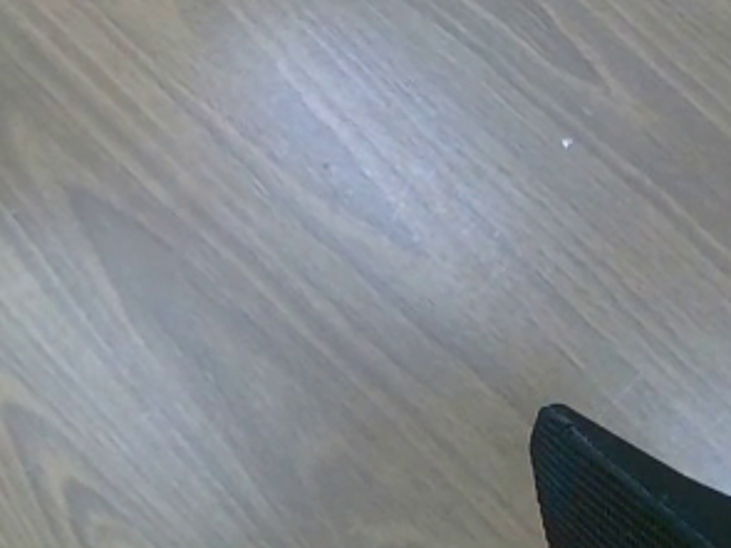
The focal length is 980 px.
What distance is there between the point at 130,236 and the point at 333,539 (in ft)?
0.389

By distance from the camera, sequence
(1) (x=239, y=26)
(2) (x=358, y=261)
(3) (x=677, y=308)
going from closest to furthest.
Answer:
(3) (x=677, y=308), (2) (x=358, y=261), (1) (x=239, y=26)

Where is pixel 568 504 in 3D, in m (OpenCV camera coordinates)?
(0.027, 0.031, 0.134)

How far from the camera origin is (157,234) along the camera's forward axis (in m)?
0.318

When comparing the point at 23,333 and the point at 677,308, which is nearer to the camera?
the point at 677,308

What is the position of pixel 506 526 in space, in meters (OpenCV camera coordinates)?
(0.040, 0.073, 0.282)

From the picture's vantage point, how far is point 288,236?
12.15 inches

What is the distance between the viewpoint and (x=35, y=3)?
0.342 metres

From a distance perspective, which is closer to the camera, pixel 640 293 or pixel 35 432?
pixel 640 293

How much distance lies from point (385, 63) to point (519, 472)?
132mm

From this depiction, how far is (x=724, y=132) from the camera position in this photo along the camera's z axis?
0.943ft

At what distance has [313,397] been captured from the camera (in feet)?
0.981

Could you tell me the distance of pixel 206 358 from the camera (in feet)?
1.010

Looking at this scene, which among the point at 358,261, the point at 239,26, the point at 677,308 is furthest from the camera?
the point at 239,26

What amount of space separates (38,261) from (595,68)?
191mm

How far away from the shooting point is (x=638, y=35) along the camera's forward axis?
29.7 centimetres

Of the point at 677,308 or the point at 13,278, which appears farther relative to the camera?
the point at 13,278

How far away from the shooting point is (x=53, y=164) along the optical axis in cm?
33.0

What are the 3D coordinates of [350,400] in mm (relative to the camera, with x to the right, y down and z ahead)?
(-5, 39, 297)

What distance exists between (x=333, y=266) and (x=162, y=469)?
3.33 inches

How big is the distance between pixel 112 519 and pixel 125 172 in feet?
0.377

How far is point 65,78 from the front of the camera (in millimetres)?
334

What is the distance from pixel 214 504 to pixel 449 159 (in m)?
0.129
